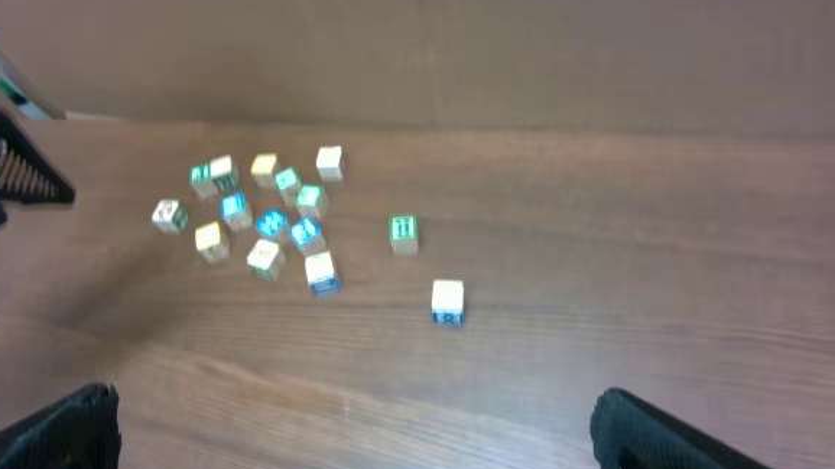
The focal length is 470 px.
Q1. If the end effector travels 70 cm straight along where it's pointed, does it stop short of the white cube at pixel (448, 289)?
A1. No

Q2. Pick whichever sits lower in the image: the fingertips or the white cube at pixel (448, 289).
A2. The fingertips

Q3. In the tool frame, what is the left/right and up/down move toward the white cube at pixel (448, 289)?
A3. 7.7 cm right; 16.6 cm down

